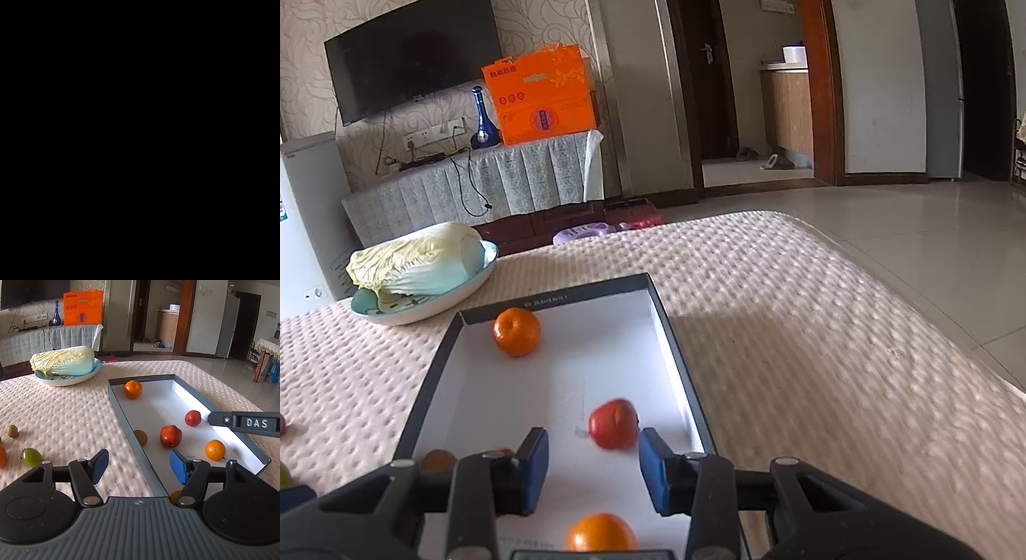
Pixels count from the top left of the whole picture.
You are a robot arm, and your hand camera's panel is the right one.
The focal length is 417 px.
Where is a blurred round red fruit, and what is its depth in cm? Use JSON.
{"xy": [613, 424], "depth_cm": 23.3}
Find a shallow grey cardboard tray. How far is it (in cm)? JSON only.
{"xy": [430, 384], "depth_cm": 28.2}
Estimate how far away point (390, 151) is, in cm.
189.2
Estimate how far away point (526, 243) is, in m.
1.810
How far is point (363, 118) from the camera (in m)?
1.717
